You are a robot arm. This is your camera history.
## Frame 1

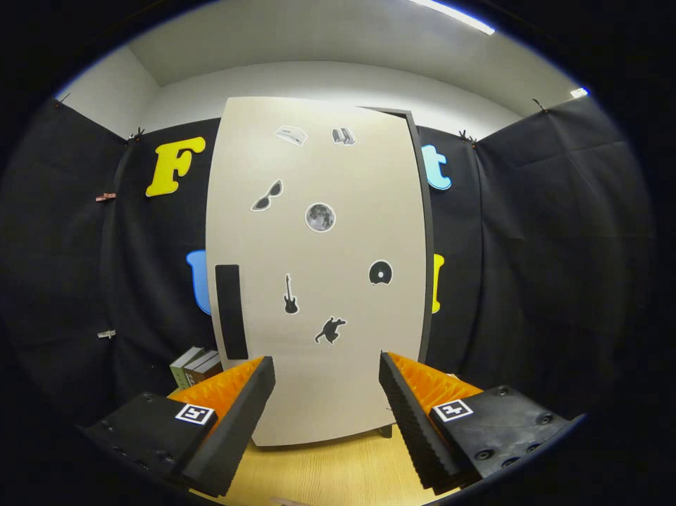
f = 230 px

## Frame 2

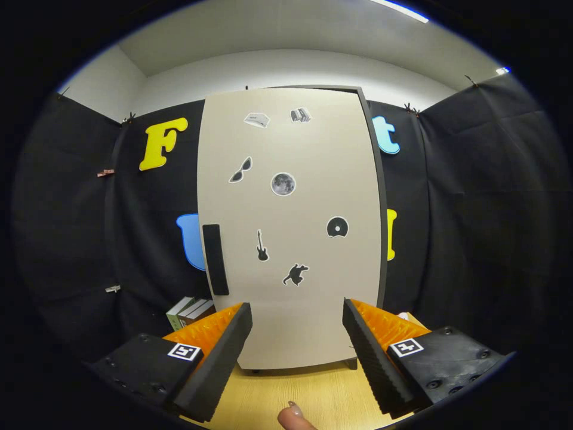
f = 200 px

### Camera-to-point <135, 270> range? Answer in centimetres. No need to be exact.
72

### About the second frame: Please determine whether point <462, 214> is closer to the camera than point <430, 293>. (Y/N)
Y.

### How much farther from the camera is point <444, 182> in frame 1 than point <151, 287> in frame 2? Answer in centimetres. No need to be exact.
20

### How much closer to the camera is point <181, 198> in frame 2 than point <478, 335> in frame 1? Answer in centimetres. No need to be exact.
15

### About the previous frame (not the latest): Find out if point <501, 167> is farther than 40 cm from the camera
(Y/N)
Y.

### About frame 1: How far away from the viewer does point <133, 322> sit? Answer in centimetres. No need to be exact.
63

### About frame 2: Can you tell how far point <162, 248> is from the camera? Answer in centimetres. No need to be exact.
77

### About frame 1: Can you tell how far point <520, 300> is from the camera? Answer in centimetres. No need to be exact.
75

